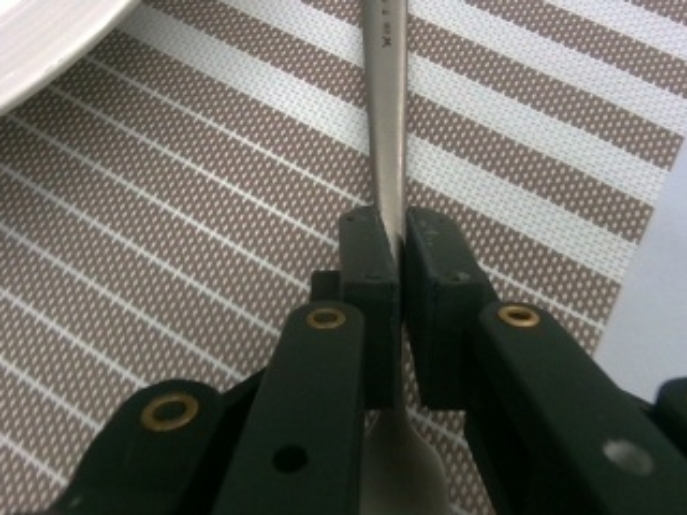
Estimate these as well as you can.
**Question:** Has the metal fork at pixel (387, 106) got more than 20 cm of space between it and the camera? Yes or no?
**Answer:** No.

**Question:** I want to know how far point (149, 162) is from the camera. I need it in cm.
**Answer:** 12.3 cm.

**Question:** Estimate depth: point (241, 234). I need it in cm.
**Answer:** About 11.6 cm from the camera.

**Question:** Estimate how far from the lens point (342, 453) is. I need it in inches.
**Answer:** Maybe 1.6 in.

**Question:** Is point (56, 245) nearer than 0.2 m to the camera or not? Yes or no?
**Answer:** Yes.

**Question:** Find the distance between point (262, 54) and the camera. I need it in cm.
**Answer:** Depth: 13.0 cm.

